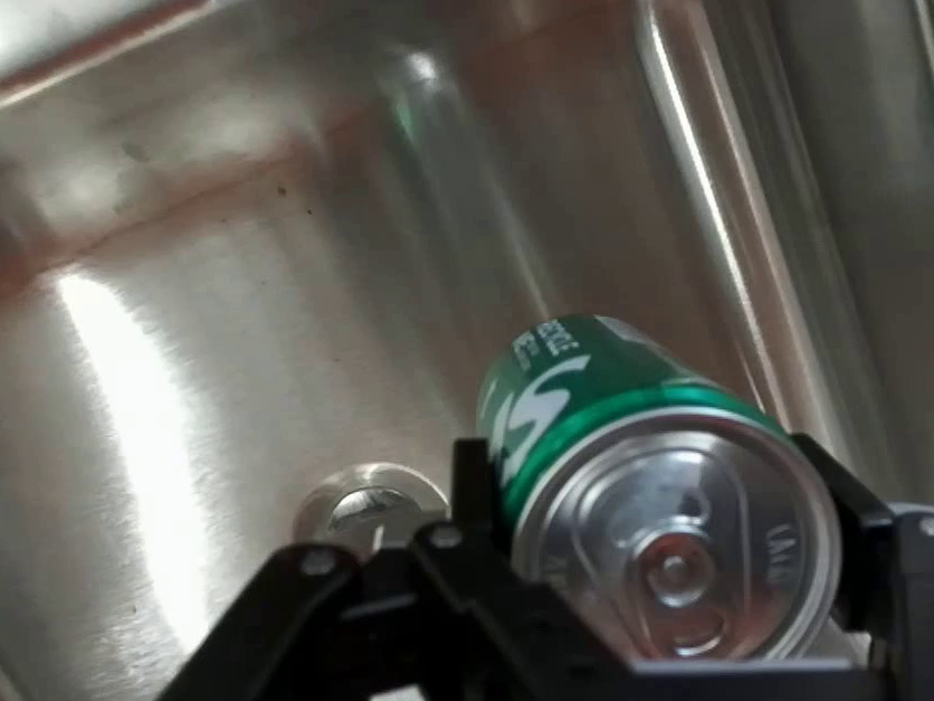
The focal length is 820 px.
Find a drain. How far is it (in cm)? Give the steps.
Pixel: (370, 498)
Edge pixels: (295, 536), (432, 484)
Span in pixels = √((432 − 295)² + (536 − 484)²) = 147 px
Real span ≈ 5.5 cm
Distance from the camera = focal length × real span / span in pixels = 820 × 5.5 / 147 = 30.7 cm
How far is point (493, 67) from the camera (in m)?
0.268
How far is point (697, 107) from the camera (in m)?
0.269
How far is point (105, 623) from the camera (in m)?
0.308
